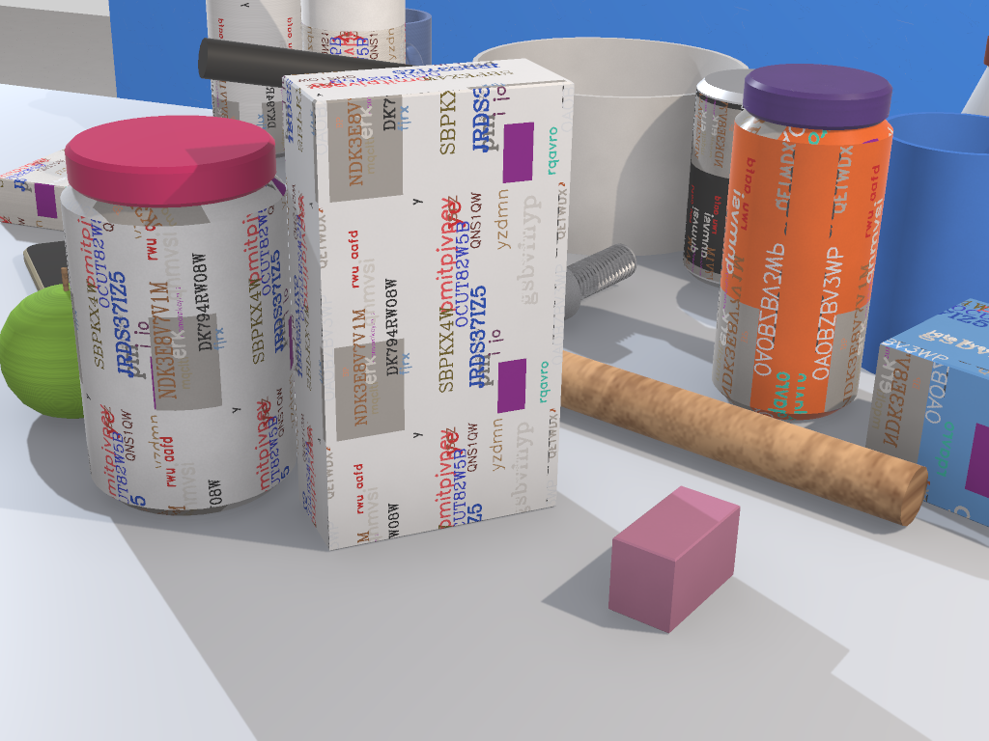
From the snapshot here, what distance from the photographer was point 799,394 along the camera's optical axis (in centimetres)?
63.6

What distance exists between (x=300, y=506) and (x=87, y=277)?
122 mm

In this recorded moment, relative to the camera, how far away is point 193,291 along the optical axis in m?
0.517

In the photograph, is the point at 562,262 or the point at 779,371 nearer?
the point at 562,262

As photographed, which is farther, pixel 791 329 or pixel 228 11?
pixel 228 11

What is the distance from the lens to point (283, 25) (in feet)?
3.221

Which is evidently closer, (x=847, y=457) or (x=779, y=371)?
(x=847, y=457)

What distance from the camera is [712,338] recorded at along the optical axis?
734mm

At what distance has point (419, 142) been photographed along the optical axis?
487 millimetres

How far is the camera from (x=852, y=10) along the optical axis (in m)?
1.209

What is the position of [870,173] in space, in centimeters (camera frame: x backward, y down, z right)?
(-60.1, -8.3, 15.8)

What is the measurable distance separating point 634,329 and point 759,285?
127mm

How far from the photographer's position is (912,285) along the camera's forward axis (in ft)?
2.190

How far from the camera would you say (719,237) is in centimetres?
78.5

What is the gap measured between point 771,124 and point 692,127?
0.225 m

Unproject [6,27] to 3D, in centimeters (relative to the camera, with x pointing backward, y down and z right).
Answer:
(-589.9, -141.3, -201.0)

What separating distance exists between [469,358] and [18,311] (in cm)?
21.3

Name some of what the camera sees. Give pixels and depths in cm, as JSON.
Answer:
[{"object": "block", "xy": [673, 558], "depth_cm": 48.2}]
